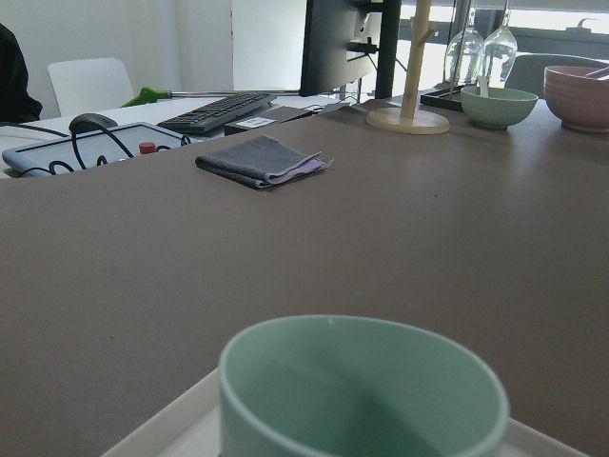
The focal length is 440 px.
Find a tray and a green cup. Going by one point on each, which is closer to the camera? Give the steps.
Tray: at (185, 428), depth ≈ 21.7 cm
Green cup: at (316, 386), depth ≈ 16.0 cm
Depths: 16.0 < 21.7
Closer to the camera: green cup
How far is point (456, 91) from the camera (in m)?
1.02
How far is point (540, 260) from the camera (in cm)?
38.6
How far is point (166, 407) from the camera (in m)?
0.22
